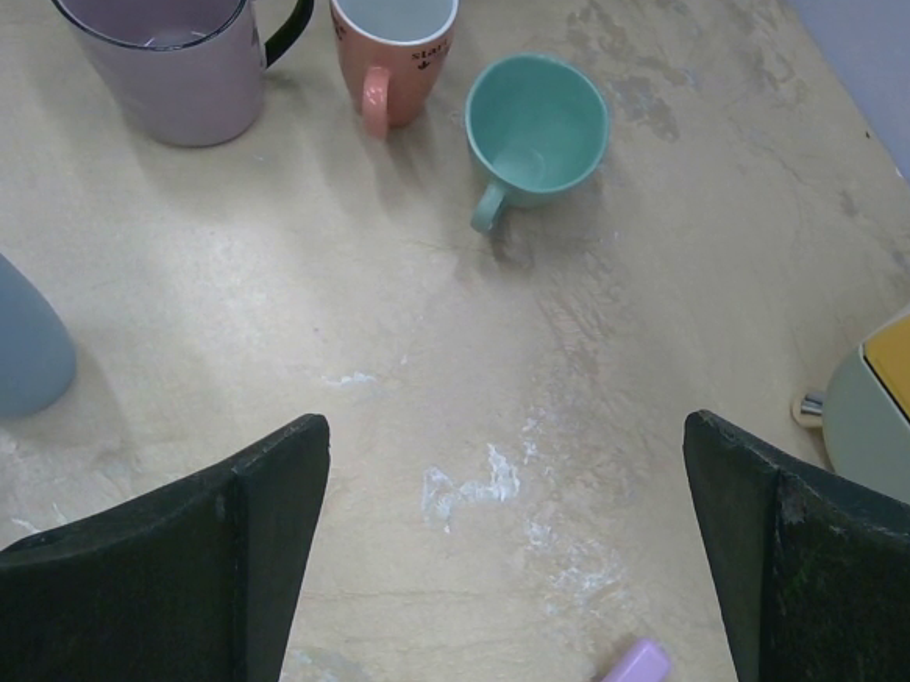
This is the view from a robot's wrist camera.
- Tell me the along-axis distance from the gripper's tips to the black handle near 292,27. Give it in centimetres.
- Looks like 29.7 cm.
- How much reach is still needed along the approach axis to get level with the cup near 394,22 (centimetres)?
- Something like 29.4 cm.
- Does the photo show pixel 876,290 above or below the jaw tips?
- In the photo, pixel 876,290 is above the jaw tips.
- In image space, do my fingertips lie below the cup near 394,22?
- Yes.
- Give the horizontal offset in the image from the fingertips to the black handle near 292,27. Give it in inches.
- It comes to 5.0 in to the left.
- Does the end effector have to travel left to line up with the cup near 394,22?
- Yes
